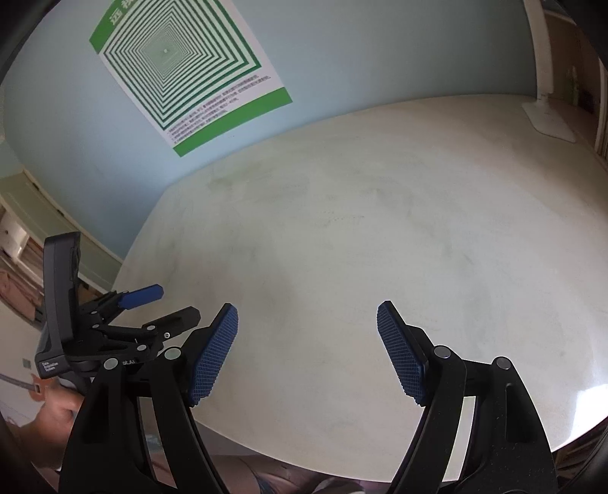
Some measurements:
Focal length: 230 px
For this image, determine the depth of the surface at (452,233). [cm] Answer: Approximately 23.2 centimeters.
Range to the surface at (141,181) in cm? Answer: Approximately 84.1 centimeters.
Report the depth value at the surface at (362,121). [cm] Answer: Approximately 45.3 centimeters.
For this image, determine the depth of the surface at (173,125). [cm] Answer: Approximately 60.0 centimeters.
